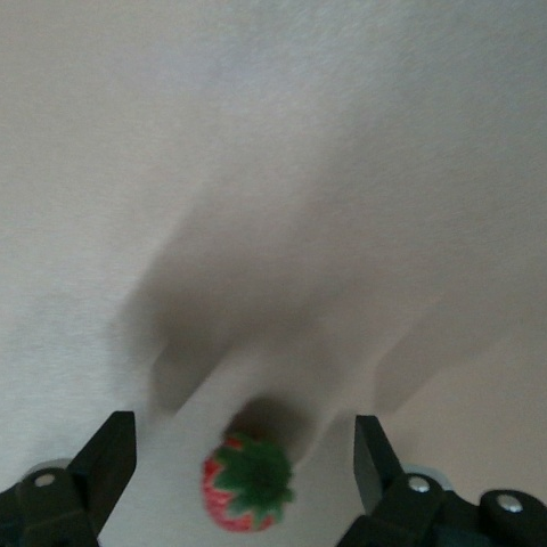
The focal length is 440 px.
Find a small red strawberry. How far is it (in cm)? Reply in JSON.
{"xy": [247, 472], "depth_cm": 14.9}
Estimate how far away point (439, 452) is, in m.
0.168
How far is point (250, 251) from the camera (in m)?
0.151
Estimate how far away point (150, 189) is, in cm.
14.6
